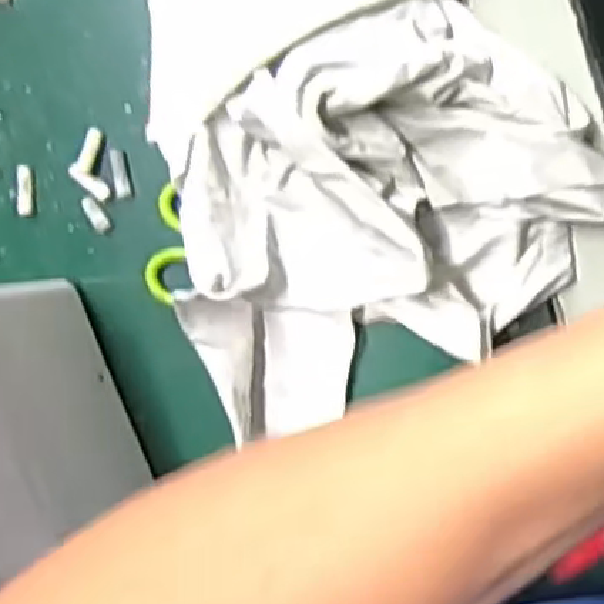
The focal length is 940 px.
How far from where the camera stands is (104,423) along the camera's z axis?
45.1 centimetres

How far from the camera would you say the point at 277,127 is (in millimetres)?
377

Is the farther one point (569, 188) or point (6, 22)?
point (6, 22)

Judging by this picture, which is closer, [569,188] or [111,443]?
[569,188]

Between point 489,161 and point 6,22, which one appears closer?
point 489,161

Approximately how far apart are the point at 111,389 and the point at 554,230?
0.22m

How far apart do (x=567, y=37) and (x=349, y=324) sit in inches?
6.38

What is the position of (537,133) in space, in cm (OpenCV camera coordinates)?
(9.7, -6.9, 37.2)

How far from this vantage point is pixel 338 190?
382 millimetres

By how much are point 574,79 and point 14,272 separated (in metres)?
0.28

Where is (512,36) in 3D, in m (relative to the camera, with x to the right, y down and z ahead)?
(0.095, -0.120, 0.408)

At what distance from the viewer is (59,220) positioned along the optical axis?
0.47 meters

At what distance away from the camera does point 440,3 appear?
39.7 centimetres

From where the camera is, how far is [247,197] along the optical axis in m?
0.41

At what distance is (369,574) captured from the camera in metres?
0.17

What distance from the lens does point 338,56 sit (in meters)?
0.38

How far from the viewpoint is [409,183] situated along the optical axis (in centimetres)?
40.0

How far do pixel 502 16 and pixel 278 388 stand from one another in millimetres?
201

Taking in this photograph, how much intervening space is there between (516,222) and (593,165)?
0.133ft

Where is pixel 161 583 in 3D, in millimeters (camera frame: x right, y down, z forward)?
(-26, 53, 188)
